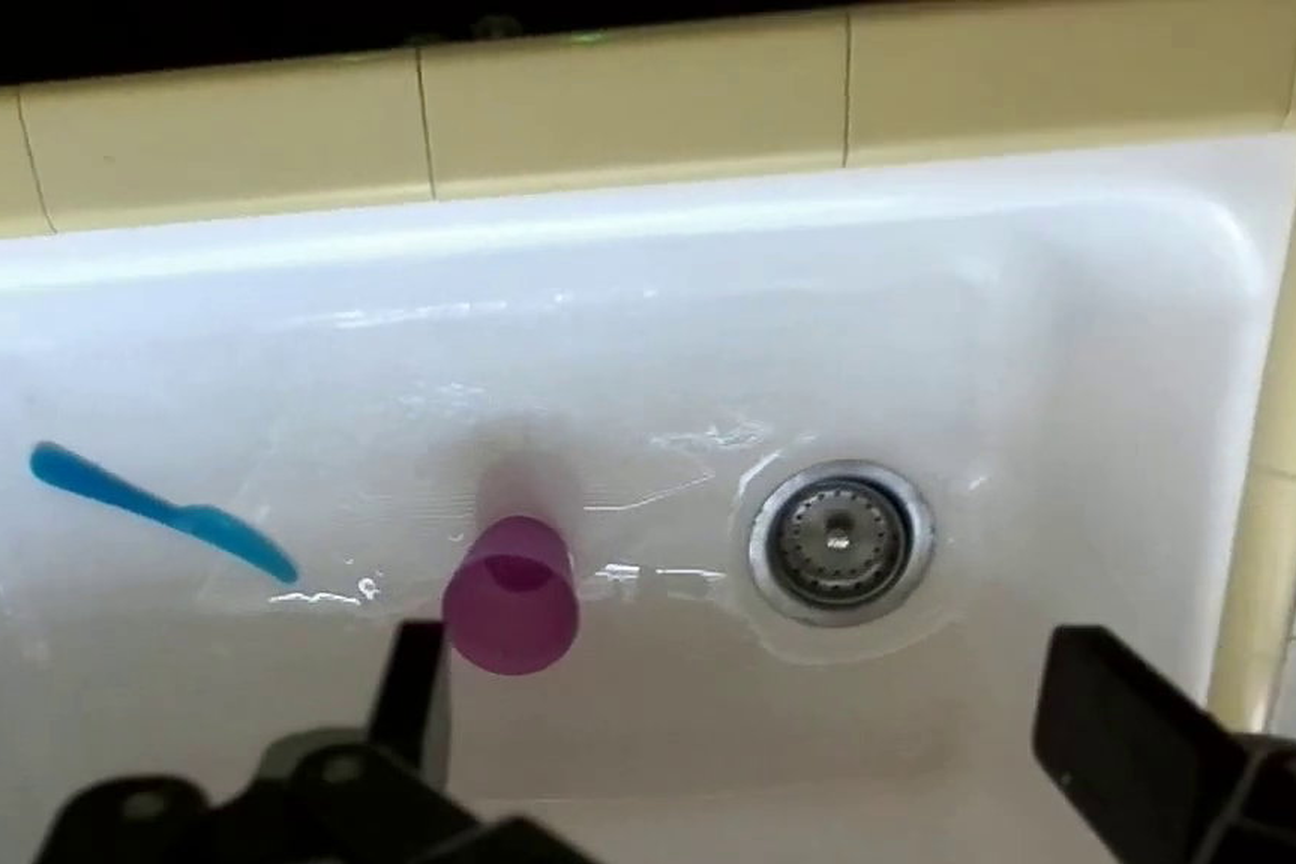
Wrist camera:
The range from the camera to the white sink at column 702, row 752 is seventy-four centimetres.
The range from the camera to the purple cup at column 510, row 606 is sixty-six centimetres.
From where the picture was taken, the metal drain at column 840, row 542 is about sixty-eight centimetres away.
